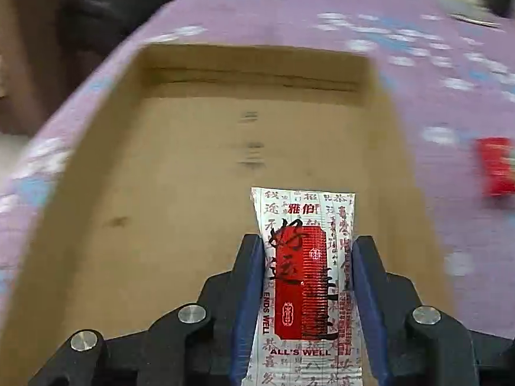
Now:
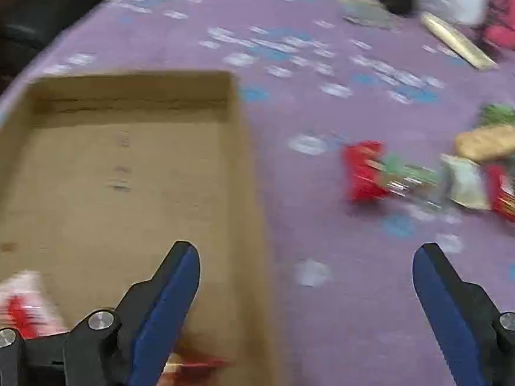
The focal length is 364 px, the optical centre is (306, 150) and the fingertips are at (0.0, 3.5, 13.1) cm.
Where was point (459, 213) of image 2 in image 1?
out of view
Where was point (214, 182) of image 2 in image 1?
[351, 166]
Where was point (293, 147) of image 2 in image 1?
[426, 137]
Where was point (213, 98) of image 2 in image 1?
[343, 80]
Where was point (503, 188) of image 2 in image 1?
out of view
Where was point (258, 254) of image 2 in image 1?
[417, 241]
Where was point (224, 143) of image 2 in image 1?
[360, 127]
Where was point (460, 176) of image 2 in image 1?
out of view
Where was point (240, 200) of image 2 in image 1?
[385, 186]
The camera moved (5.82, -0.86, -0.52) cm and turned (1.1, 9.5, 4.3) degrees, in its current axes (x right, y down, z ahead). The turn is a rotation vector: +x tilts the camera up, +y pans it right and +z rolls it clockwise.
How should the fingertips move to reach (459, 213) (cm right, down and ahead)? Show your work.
Match in image 1: out of view, so can't triangulate
Depth ≈ 27.0 cm
Right of the camera ≈ 12.3 cm
Down from the camera ≈ 5.0 cm
From the fingertips = (right, down, depth) - fingertips = (12.3, 5.0, 27.0) - (0.0, 3.5, 13.1) = (12.3, 1.5, 13.9) cm
Between the fingers? no
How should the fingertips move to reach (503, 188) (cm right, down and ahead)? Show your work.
Match in image 1: out of view, so can't triangulate
Depth ≈ 27.5 cm
Right of the camera ≈ 16.8 cm
Down from the camera ≈ 3.2 cm
From the fingertips = (right, down, depth) - fingertips = (16.8, 3.2, 27.5) - (0.0, 3.5, 13.1) = (16.8, -0.3, 14.4) cm
Between the fingers? no
